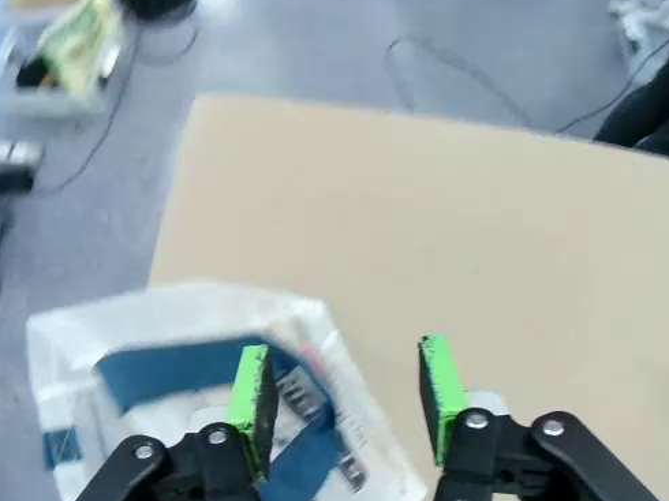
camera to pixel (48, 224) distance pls About 1594 mm.
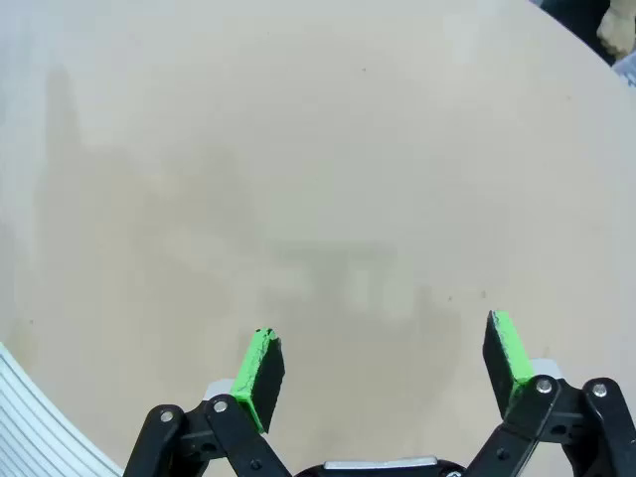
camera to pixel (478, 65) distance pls About 278 mm.
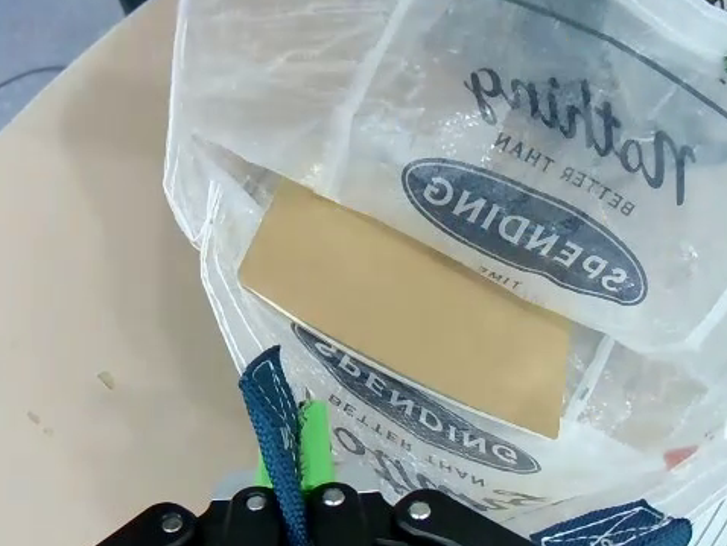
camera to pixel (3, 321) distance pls About 316 mm.
